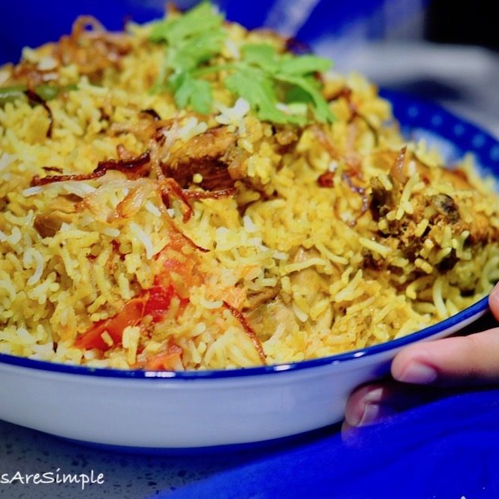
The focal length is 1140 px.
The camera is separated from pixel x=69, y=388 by 0.324 meters.
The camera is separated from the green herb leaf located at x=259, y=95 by 0.411 meters.
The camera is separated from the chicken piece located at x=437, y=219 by 0.380 meters.
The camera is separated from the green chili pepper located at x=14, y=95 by 0.417 meters.
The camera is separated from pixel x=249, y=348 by 0.348 meters.
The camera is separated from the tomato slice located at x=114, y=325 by 0.347 meters.
